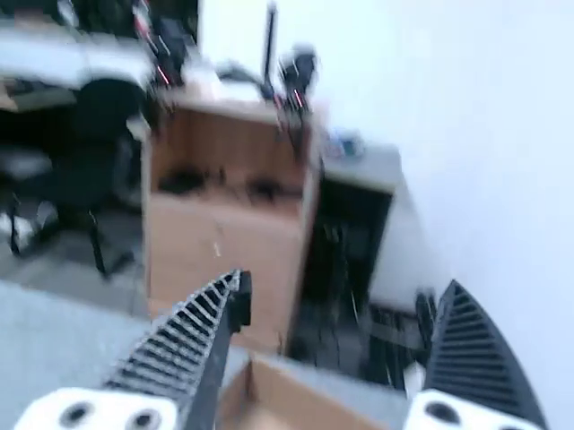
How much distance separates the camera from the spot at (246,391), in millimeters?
Its depth is about 533 millimeters.
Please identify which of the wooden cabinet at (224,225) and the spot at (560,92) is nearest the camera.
The spot at (560,92) is nearer.
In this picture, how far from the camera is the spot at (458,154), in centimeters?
Roughly 132.4 centimeters.
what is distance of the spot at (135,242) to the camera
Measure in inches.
It's 79.4 inches away.
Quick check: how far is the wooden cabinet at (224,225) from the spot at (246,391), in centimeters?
That's roughly 64.5 centimeters.
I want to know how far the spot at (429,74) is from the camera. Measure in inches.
The depth is 51.1 inches.
